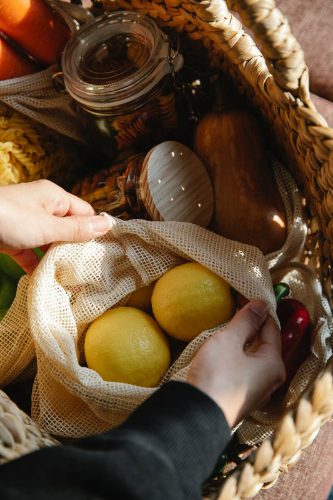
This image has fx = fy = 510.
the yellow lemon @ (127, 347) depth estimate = 40.9 cm
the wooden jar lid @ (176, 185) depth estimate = 50.6 cm
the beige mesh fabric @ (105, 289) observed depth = 45.0 cm
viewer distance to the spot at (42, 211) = 42.1 cm
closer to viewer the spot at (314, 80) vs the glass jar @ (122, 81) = the glass jar @ (122, 81)
